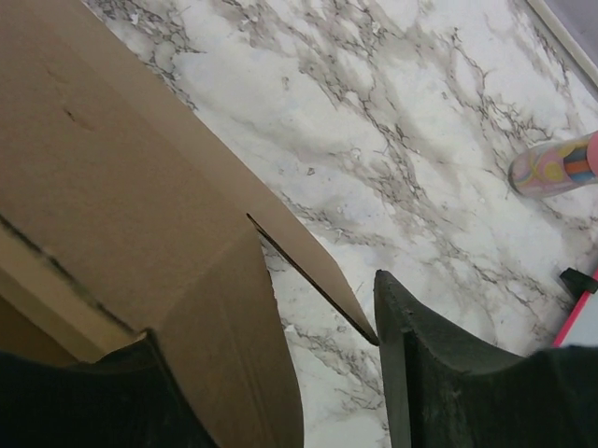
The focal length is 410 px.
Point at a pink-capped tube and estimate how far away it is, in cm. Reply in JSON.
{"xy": [591, 161], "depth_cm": 30.6}
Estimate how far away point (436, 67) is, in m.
0.387
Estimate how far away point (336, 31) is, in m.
0.363
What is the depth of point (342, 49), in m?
0.363
